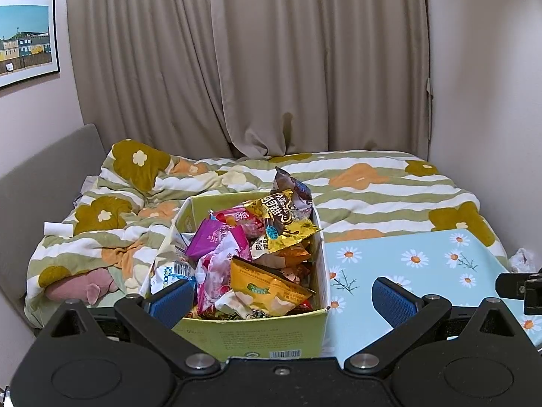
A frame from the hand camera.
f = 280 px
Question: Which horizontal direction in the frame leads the yellow-green box at (x=288, y=336) to the light-blue daisy cloth at (x=450, y=264)?
Answer: right

Question: Does the yellow packet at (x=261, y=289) measure more than 10 centimeters in width? True or false?
Answer: false

Question: Should the light-blue daisy cloth at (x=450, y=264) go down or up in the frame in order to reach the yellow-green box at (x=288, y=336)?
Answer: down

Question: Is the light-blue daisy cloth at (x=450, y=264) supposed to come closer to the camera or go farther from the camera to get to the yellow-green box at (x=288, y=336)?
Answer: closer

Question: To bring the light-blue daisy cloth at (x=450, y=264) to the yellow packet, should the robot move it toward the left or the right side of the image?
Answer: left

